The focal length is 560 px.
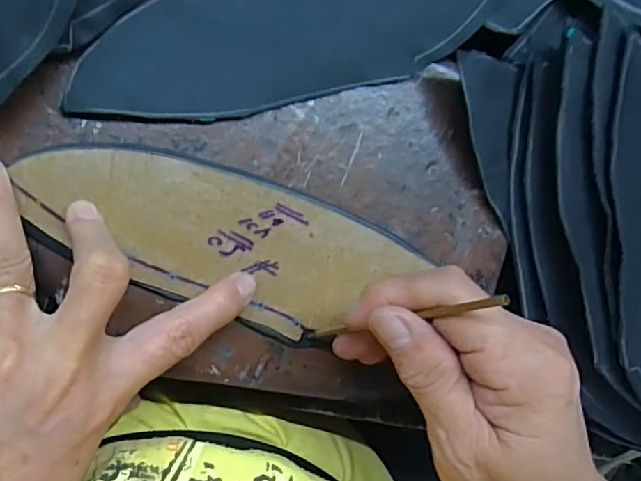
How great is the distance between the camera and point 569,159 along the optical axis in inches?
11.01

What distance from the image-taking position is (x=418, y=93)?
28.0 centimetres

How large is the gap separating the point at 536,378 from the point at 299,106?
5.98 inches

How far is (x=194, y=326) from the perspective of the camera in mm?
225

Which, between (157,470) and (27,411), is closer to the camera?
(27,411)

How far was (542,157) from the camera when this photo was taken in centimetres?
28.1

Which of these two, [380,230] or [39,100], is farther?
[380,230]

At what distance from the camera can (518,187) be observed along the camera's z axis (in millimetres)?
288

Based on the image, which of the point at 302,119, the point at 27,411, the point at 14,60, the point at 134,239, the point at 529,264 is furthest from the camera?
the point at 529,264

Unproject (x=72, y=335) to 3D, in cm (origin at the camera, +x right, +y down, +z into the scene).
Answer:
(-8.9, 3.4, 18.8)

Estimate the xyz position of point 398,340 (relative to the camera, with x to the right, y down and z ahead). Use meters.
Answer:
(0.028, 0.037, 0.210)

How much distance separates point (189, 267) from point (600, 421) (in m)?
0.24

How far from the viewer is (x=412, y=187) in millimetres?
282

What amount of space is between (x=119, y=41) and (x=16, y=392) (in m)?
0.15

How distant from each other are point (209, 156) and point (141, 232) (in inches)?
1.83

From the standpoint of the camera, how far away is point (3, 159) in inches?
8.71

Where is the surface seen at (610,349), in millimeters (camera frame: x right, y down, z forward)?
(145, 56, 301)

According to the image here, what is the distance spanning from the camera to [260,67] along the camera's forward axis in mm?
254

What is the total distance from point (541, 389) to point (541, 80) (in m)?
0.15

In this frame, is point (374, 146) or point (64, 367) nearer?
point (64, 367)

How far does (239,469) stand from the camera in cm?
23.9

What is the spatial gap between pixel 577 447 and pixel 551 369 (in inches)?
1.15

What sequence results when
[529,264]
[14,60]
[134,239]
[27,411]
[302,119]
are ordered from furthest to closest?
[529,264], [302,119], [134,239], [14,60], [27,411]
